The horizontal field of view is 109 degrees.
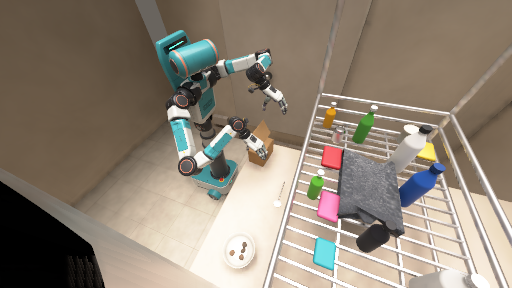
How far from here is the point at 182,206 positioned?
1813 mm

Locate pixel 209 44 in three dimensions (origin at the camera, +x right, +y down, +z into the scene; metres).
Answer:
(-0.238, -0.509, 0.941)

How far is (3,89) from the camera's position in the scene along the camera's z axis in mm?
1288

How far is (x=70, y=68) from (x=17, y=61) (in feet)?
0.991

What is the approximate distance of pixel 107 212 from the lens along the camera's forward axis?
71.19 inches

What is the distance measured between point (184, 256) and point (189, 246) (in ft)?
0.254

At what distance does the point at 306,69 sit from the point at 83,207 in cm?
249.5

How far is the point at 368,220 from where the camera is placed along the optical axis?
2.247 feet

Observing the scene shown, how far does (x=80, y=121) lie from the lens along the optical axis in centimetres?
175.3

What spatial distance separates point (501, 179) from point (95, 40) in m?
3.272

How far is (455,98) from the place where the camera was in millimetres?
1276

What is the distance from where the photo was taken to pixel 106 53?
182.2 cm

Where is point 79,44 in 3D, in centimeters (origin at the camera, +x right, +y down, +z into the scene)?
(-154.9, -87.3, 161.4)

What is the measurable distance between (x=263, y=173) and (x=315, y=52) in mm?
937

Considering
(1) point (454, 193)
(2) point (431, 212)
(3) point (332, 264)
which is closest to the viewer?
(3) point (332, 264)

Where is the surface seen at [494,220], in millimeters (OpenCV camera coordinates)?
(1194, 383, 920)

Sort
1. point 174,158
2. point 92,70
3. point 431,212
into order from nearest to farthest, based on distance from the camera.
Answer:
point 431,212
point 92,70
point 174,158

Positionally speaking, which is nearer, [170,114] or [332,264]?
[332,264]

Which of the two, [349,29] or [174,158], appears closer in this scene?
[349,29]

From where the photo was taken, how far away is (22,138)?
142.8cm

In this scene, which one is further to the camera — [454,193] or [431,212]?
[454,193]

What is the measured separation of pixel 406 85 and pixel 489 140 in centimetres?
65.2

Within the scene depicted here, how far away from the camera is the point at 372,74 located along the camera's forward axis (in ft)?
4.455
